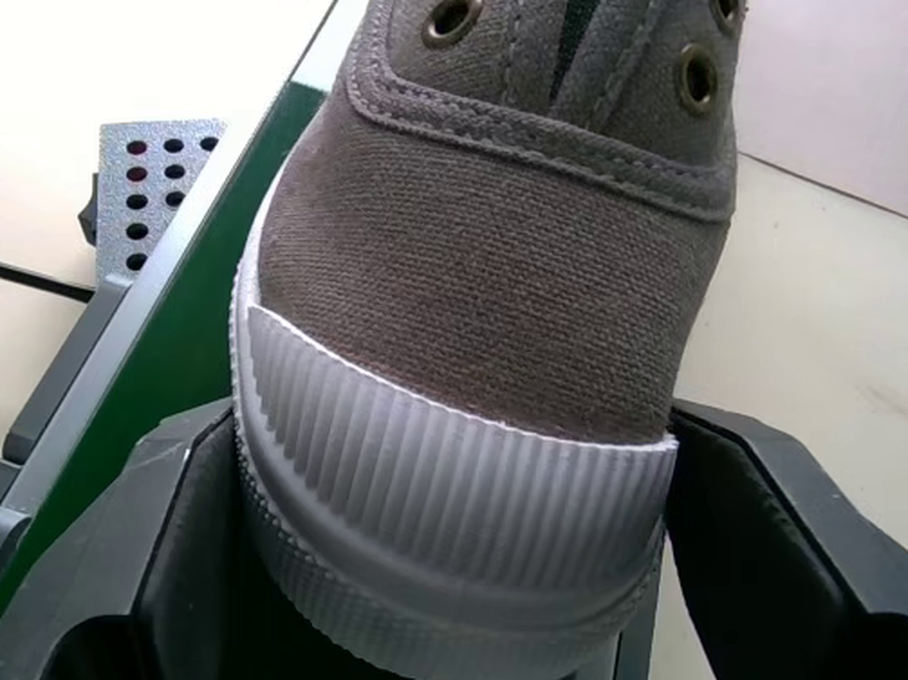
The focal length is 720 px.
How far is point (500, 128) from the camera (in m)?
0.075
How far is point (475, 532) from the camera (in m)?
0.073
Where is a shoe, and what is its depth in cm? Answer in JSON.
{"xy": [486, 244], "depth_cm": 7.4}
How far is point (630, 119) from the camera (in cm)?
7.6
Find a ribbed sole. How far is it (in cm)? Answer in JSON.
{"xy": [466, 551], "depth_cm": 7.3}
